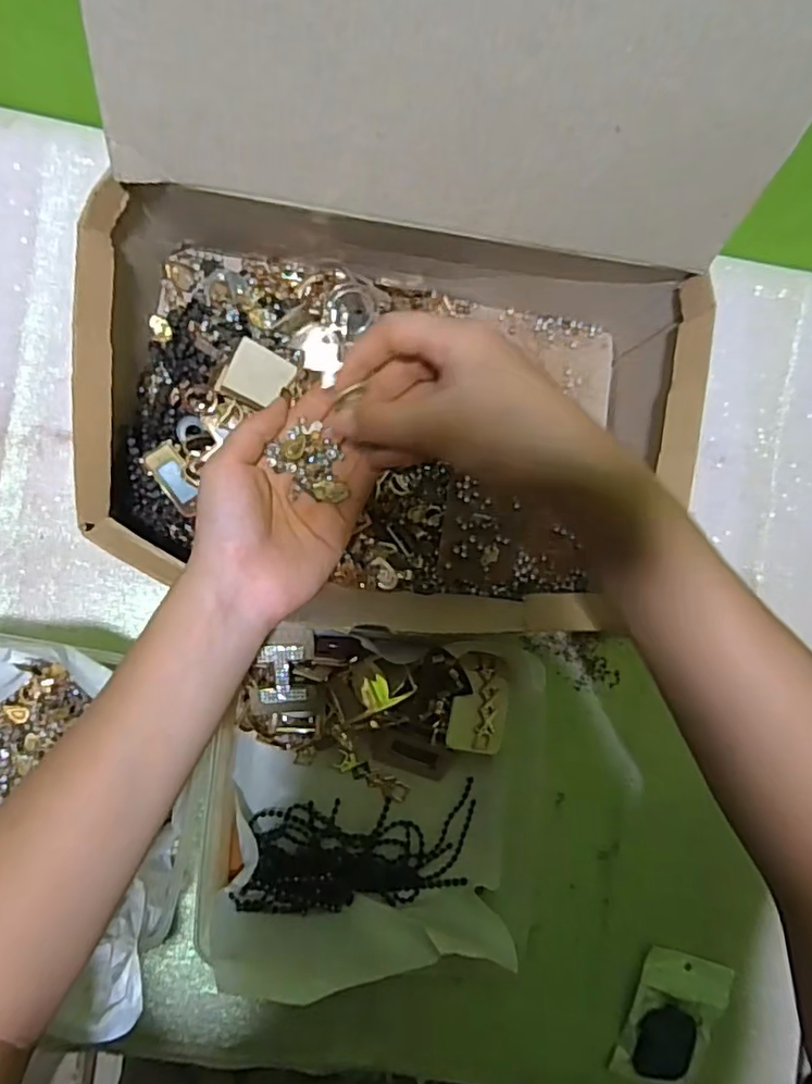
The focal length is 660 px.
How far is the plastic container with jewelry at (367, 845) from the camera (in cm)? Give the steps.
Edge pixels: (364, 632), (362, 985)
Real size ≈ 22.0 cm
Size in the image = √((364 - 362)² + (985 - 632)²) = 353 px
Distance = focal length · real size / size in the image = 660 · 22.0 / 353 = 41.1 cm
